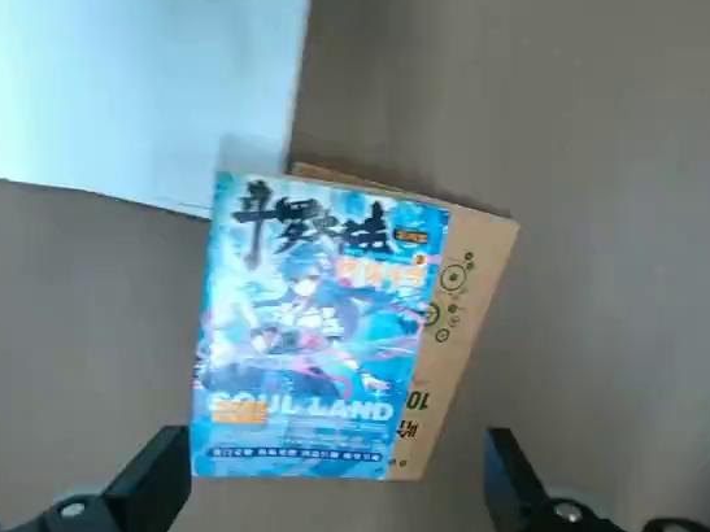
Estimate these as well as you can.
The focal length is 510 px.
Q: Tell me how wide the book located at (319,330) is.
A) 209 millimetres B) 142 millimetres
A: B
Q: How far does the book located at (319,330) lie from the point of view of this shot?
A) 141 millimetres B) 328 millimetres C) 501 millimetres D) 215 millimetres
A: B
